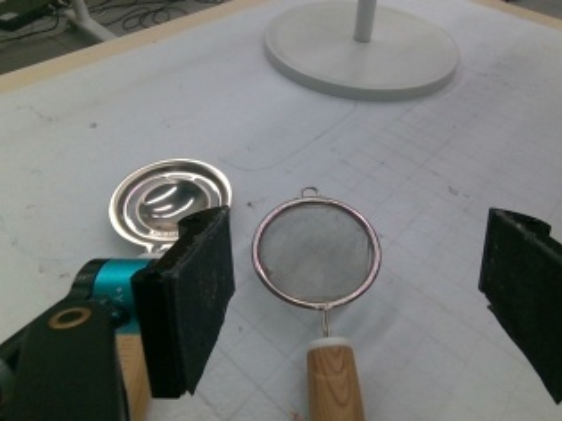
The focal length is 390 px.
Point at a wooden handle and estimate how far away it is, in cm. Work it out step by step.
Location: (336, 405)
Endpoints: (310, 385), (358, 381)
Size in the image = √((358 − 310)² + (385 − 381)²) = 48 px
Real size ≈ 2.0 cm
Depth = focal length × real size ÷ size in the image = 390 × 2.0 ÷ 48 = 16.2 cm
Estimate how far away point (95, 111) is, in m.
0.318
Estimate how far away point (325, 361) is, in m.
0.168
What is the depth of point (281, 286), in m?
0.219
